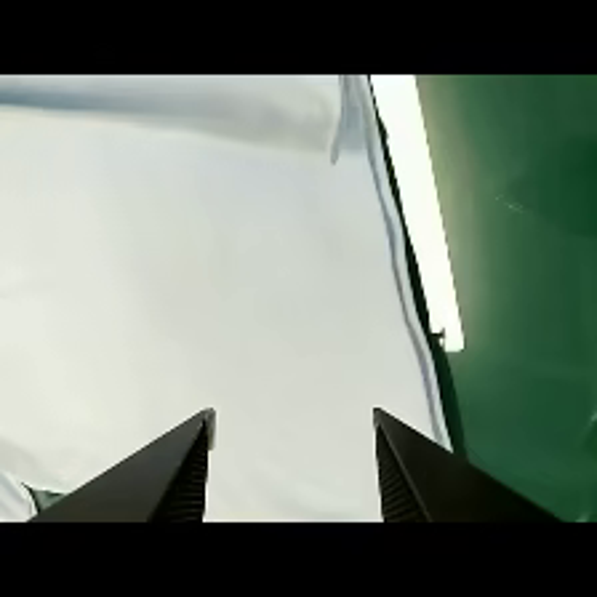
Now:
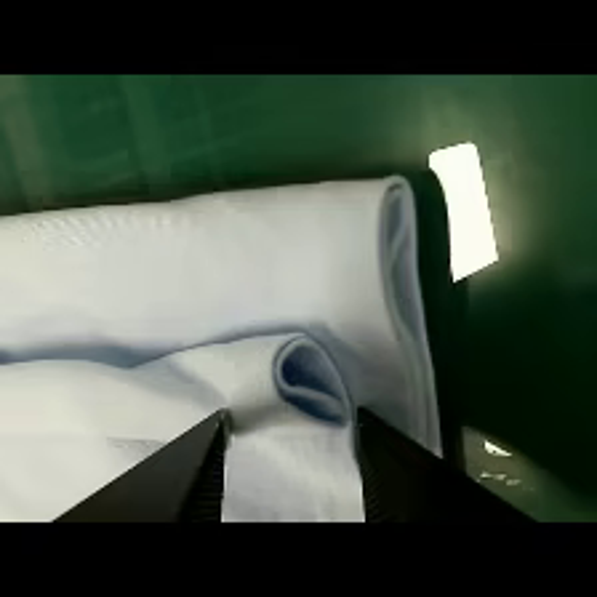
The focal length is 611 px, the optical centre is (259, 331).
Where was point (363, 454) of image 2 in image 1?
on the gripper
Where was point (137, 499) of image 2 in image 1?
on the gripper
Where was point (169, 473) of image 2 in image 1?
on the gripper
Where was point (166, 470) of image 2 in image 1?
on the gripper
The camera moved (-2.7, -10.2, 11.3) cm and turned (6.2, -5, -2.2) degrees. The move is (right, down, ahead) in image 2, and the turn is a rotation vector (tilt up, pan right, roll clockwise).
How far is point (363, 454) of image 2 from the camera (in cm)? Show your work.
In image 1: it moves with the camera, so can't triangulate
Depth by eye ≈ 15.1 cm
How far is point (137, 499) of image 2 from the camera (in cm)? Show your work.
In image 1: it moves with the camera, so can't triangulate
Depth by eye ≈ 11.3 cm
